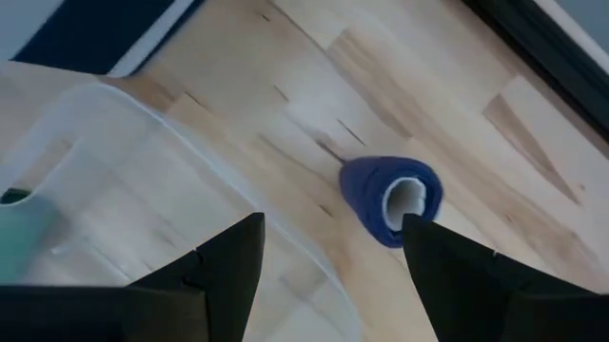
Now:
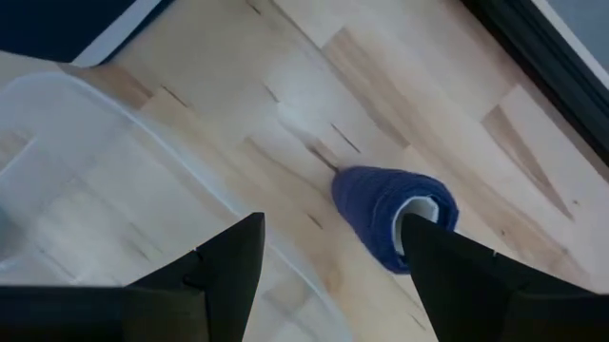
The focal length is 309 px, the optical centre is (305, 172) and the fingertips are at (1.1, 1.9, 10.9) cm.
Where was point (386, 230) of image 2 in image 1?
[377, 207]
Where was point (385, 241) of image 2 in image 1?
[377, 217]
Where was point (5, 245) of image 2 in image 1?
[55, 234]
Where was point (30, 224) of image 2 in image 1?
[75, 216]
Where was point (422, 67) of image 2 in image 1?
[423, 63]
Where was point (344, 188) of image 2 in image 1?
[351, 179]
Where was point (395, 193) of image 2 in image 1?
[385, 174]
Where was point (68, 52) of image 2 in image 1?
[104, 65]
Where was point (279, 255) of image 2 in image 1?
[291, 241]
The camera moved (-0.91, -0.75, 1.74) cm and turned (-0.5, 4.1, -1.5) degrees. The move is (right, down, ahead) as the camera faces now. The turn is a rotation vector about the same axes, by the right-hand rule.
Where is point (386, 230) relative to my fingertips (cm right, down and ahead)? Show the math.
Same point in image 1: (377, 207)
Lens distortion: small
With the camera's turn undone = (377, 207) rotated by (0.5, -4.1, 1.5) degrees = (353, 205)
Shift in x = 353 - 386 = -33 px
Pixels from centre = 353 - 305 = 48 px
Depth = (focal length · move right - pixels from centre · move ahead) / shift = (309 · (-0.91) - 48 · 1.74) / (-33) = (-281.19 - 83.52) / (-33) = -364.71 / (-33) = 11.1 cm
Right of the camera = (x - centre x) · depth / focal length = (386 - 305) · 11.1 / 309 = 2.9 cm
Down from the camera = (y - centre y) · depth / focal length = (230 - 172) · 11.1 / 309 = 2.1 cm
From the fingertips = (right, down, depth) - fingertips = (2.9, 2.1, 11.1) - (1.1, 1.9, 10.9) = (1.8, 0.2, 0.2) cm
Between the fingers? yes
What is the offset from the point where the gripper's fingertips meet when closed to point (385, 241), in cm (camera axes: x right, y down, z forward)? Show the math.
Same point in image 1: (377, 217)
Lens distortion: small
With the camera's turn undone = (377, 217) rotated by (0.5, -4.1, 1.5) degrees = (353, 215)
Shift in x = 353 - 385 = -32 px
Pixels from centre = 353 - 305 = 48 px
Depth = (focal length · move right - pixels from centre · move ahead) / shift = (309 · (-0.91) - 48 · 1.74) / (-32) = (-281.19 - 83.52) / (-32) = -364.71 / (-32) = 11.4 cm
Right of the camera = (x - centre x) · depth / focal length = (385 - 305) · 11.4 / 309 = 3.0 cm
Down from the camera = (y - centre y) · depth / focal length = (241 - 172) · 11.4 / 309 = 2.5 cm
From the fingertips = (right, down, depth) - fingertips = (3.0, 2.5, 11.4) - (1.1, 1.9, 10.9) = (1.9, 0.6, 0.5) cm
Between the fingers? yes
